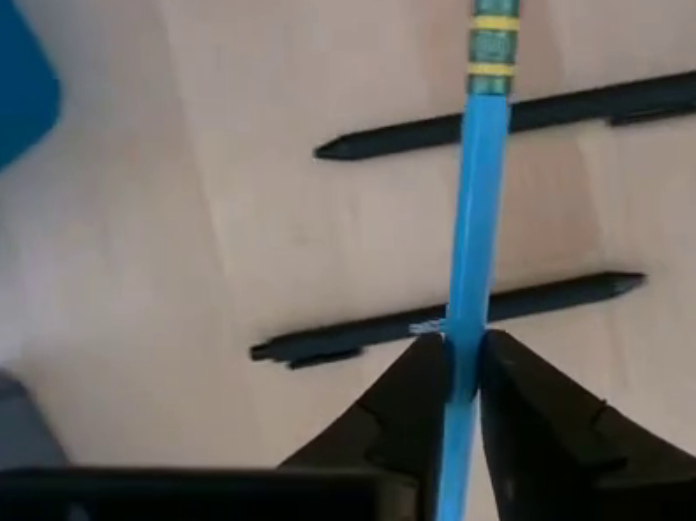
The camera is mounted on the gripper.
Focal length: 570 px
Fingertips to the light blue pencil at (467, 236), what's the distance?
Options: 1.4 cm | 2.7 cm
2.7 cm
